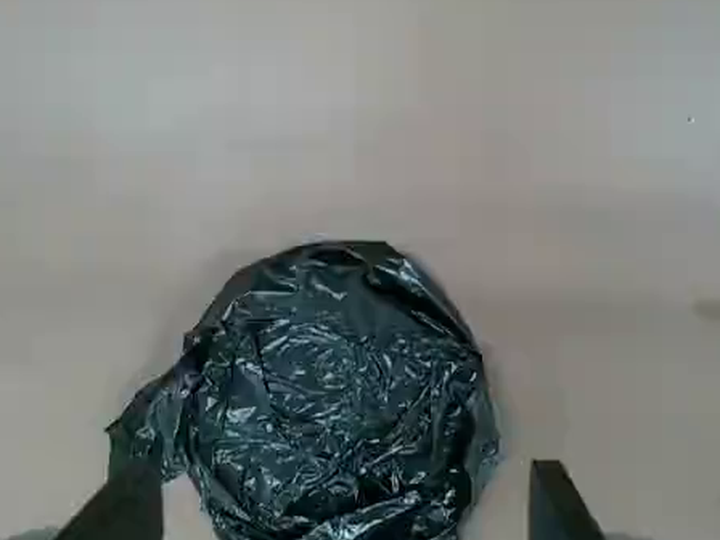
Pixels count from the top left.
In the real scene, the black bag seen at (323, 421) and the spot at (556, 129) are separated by 37 cm, point to point.
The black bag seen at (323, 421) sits 64 cm from the camera.
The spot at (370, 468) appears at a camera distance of 65 cm.
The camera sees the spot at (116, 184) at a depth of 62 cm.
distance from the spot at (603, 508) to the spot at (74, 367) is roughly 58 cm
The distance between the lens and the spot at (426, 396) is 63 cm.
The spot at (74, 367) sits 66 cm from the camera.
